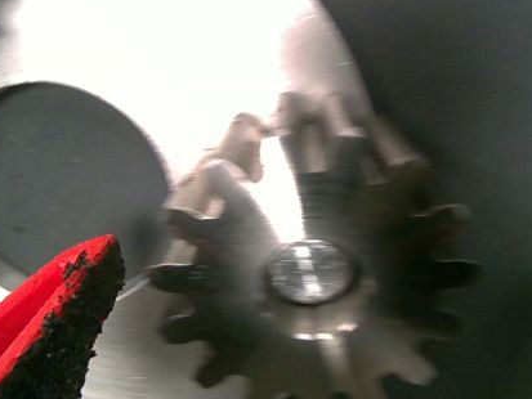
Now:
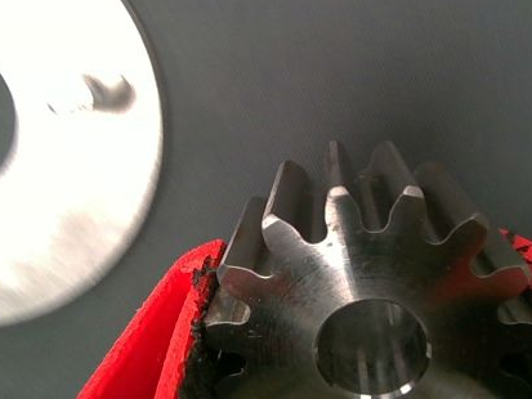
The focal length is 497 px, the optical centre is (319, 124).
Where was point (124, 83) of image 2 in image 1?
hidden
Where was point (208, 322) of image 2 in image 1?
on the gripper
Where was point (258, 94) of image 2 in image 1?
[511, 186]
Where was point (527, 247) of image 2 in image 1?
on the gripper
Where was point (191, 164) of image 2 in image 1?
hidden
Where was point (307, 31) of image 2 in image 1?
out of view
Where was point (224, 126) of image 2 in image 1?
hidden
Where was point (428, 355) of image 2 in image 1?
on the gripper
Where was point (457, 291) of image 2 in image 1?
on the gripper
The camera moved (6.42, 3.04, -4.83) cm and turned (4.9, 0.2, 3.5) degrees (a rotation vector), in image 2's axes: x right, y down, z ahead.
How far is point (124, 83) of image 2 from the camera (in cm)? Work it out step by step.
In image 1: hidden, so can't triangulate
Depth ≈ 15.1 cm
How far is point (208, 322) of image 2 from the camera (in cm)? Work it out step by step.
In image 1: it moves with the camera, so can't triangulate
Depth ≈ 7.2 cm
